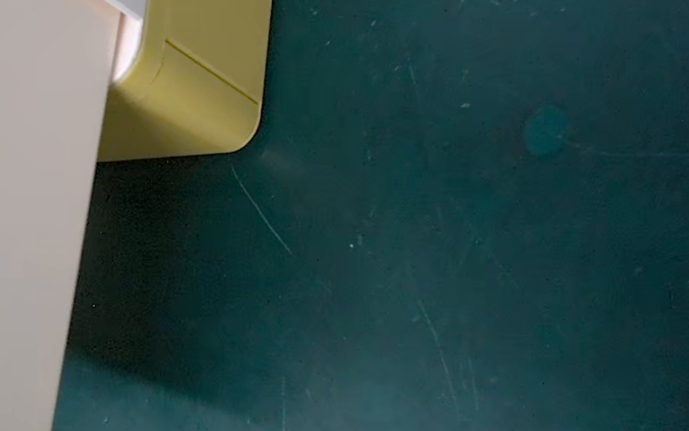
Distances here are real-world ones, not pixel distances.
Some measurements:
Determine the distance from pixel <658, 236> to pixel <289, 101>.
12.8 centimeters

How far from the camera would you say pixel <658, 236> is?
18.2 centimeters

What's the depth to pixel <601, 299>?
18.3 centimeters

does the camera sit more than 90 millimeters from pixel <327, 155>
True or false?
true

